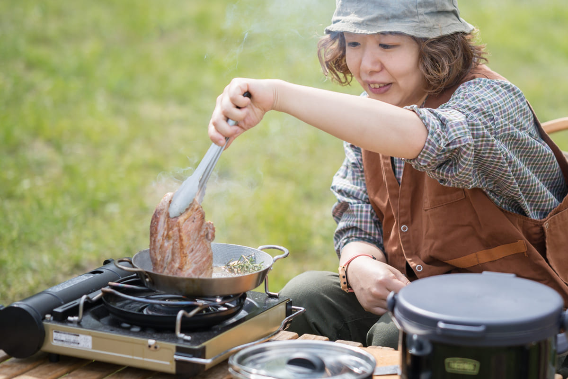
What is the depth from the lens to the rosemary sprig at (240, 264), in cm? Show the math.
Edge pixels: (226, 270), (260, 263)
Actual size parallel to the image plane ≈ 5.5 cm
Apparent size = √((260 − 226)² + (270 − 263)²) = 35 px
Focal length ≈ 1450 px
Depth = focal length × actual size / apparent size = 1450 × 5.5 / 35 = 227.9 cm
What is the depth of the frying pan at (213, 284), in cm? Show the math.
Edge pixels: (115, 261), (276, 260)
Actual size parallel to the image plane ≈ 23.6 cm
Apparent size = √((276 − 115)² + (261 − 260)²) = 161 px
Depth = focal length × actual size / apparent size = 1450 × 23.6 / 161 = 212.5 cm
